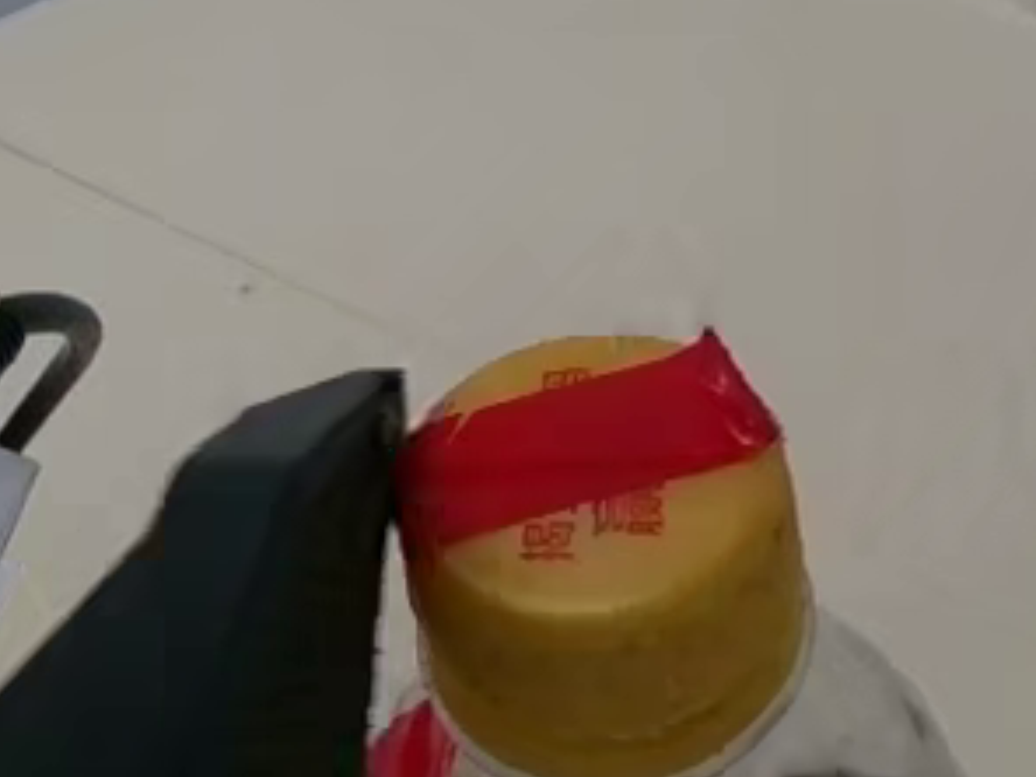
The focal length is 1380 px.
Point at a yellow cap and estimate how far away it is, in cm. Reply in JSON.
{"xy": [617, 638], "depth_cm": 8.9}
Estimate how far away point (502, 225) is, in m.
0.49
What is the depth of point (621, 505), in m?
0.09
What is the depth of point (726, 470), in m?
0.09
